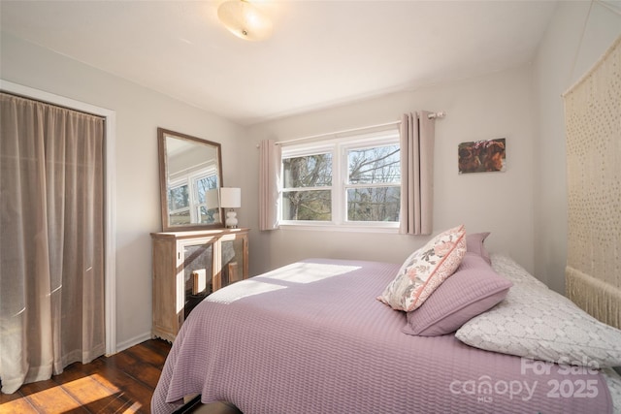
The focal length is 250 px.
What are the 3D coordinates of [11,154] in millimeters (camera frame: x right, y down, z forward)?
(-2096, -367, 1780)

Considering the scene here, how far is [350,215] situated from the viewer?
3125 mm

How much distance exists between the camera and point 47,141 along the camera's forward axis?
6.44 feet

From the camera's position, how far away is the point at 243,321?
4.15 feet

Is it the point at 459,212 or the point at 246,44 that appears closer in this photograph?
the point at 246,44

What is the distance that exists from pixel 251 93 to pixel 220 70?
49cm

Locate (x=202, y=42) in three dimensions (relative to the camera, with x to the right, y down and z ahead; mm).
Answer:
(-809, -1233, 1900)

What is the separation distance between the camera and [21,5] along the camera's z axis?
61.4 inches

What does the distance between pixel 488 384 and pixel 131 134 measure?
310cm

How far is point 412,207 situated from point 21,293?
3217 millimetres

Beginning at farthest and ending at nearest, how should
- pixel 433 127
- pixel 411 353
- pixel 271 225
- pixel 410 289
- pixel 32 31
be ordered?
pixel 271 225 > pixel 433 127 > pixel 32 31 > pixel 410 289 > pixel 411 353

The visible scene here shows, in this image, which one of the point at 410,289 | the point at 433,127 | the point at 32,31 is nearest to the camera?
the point at 410,289

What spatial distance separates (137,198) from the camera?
2.50 metres

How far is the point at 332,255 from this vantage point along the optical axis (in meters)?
3.11

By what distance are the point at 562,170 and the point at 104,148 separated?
3483mm

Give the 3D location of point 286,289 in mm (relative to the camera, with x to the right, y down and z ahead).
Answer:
(-149, 518, 1598)

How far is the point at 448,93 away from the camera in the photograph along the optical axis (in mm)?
2498

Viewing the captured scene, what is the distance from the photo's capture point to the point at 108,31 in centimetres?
179

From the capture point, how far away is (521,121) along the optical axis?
7.32 ft

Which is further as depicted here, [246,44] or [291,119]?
[291,119]

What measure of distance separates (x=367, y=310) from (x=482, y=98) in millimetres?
2305

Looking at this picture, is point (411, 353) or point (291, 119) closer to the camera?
point (411, 353)

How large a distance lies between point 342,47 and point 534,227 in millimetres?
2193
